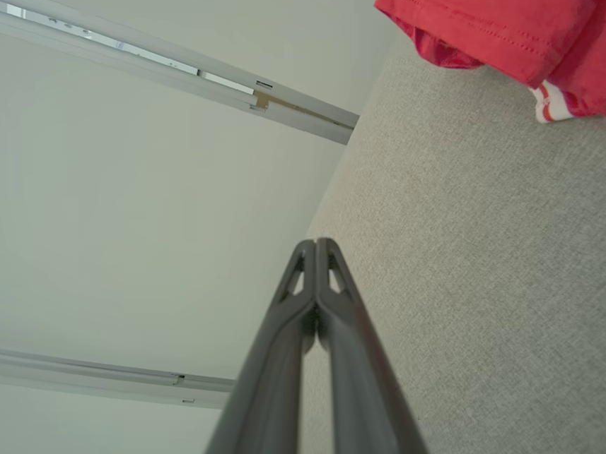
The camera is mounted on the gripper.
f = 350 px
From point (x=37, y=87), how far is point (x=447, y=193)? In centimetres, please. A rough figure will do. About 71 centimetres, straight-line.
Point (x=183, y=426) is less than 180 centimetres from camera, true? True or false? true
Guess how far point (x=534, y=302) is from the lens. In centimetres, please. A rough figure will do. Around 17 centimetres.
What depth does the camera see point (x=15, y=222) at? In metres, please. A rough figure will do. Maybe 0.71 metres.
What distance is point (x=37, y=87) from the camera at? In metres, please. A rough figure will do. Looks like 0.60 metres.
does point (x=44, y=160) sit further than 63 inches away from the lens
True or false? false
